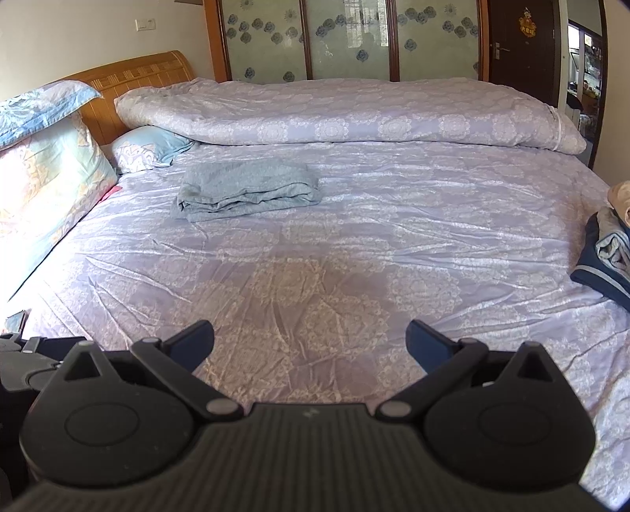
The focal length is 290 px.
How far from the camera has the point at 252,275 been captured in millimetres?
427

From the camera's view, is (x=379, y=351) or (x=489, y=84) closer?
(x=379, y=351)

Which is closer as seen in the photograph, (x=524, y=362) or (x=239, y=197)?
(x=524, y=362)

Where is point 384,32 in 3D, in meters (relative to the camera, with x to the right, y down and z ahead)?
(0.539, -1.578, 1.616)

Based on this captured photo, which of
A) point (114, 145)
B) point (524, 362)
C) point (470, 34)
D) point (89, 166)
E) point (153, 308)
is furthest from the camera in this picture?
point (470, 34)

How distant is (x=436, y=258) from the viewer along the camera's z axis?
16.44 inches

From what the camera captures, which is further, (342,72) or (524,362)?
(342,72)

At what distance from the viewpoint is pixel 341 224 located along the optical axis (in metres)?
0.510

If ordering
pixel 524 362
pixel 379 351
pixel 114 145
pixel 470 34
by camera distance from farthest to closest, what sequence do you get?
pixel 470 34, pixel 114 145, pixel 379 351, pixel 524 362

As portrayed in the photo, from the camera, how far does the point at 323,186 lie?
63.1cm

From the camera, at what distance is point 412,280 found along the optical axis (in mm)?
388

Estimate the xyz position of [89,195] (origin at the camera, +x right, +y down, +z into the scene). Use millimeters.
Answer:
(-636, -172, 672)

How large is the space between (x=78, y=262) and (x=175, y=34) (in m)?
1.773

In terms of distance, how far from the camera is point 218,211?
0.567 metres

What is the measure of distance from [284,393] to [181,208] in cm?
42.2

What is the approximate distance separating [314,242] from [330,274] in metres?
0.082

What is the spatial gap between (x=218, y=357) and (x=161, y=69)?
1687mm

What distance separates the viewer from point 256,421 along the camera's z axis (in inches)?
2.07

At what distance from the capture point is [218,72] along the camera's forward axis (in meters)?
1.939

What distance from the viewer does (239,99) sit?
1.176 meters

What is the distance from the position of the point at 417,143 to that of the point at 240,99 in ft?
2.638

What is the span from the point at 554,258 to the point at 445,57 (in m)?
1.955

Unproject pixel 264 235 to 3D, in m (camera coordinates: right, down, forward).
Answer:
(-0.077, -0.033, 0.509)
